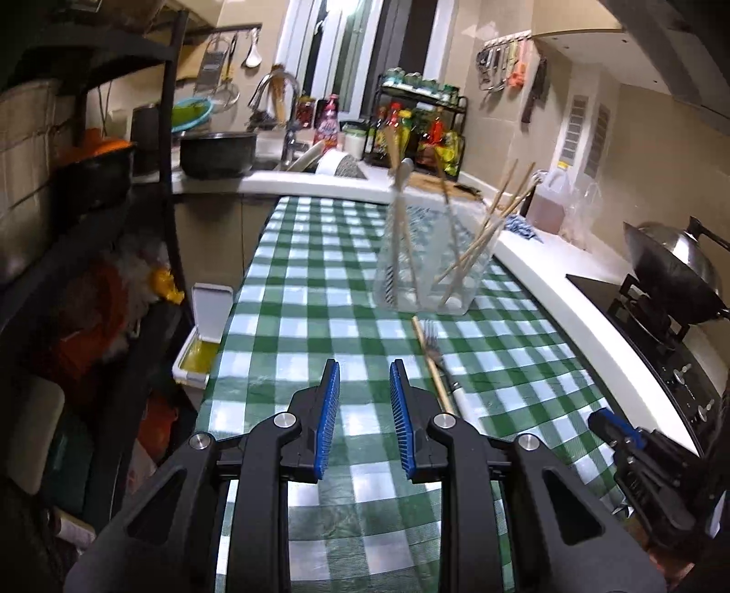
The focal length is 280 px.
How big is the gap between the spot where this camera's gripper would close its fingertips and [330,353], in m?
0.158

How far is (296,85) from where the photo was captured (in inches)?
31.95

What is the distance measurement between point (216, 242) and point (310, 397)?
77.5 centimetres

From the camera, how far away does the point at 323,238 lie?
0.508m

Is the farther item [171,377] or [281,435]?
[171,377]

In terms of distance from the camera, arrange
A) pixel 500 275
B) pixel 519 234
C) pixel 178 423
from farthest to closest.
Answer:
pixel 178 423 > pixel 519 234 > pixel 500 275

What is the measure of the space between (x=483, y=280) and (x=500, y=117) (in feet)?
2.459

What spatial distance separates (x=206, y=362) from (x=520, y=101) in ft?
4.463

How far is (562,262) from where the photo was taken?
1.762 ft

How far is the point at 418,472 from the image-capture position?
64 millimetres

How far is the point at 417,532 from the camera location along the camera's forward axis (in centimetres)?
14.7

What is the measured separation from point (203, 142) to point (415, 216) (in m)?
0.538

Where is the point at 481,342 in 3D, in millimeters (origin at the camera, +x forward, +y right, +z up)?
(339, 149, -59)

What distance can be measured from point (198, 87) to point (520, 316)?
1438mm

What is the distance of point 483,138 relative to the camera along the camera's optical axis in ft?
2.977

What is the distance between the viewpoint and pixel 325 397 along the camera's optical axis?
9.4cm

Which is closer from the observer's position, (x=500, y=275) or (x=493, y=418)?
(x=493, y=418)

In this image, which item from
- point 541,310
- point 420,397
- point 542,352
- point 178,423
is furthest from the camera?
point 178,423

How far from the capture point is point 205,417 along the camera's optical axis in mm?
191

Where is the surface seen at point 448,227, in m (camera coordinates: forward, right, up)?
(0.306, 0.094, 0.079)

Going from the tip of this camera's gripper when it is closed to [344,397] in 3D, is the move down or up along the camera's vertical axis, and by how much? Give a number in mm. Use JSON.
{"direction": "down", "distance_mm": 56}

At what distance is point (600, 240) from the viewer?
28.79 inches

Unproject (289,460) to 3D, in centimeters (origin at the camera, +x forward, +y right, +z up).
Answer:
(6.4, -2.1, -4.4)

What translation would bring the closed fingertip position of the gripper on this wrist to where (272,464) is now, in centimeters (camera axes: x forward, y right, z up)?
(-7.1, -2.4, -0.8)

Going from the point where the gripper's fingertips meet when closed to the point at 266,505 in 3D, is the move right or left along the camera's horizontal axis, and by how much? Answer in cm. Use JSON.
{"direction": "left", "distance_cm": 2.2}

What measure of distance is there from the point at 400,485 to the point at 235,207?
28.74 inches

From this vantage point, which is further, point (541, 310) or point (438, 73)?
point (438, 73)
